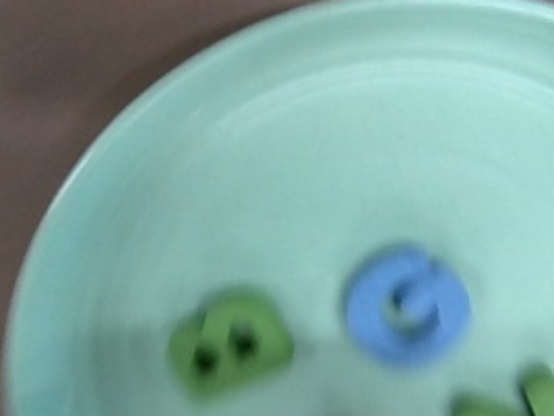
Quick one: depth of point <63, 336>? I need it in cm. Reply in plain English. Answer: Somewhere near 19.8 cm.
Length of the straight line joining point <216, 27> and point <313, 330>? I need it in cm. Reply in plain English. Answer: Straight line: 8.0 cm.
distance from camera to point <216, 27>? I need it in cm. Reply in plain English. Answer: 19.4 cm.
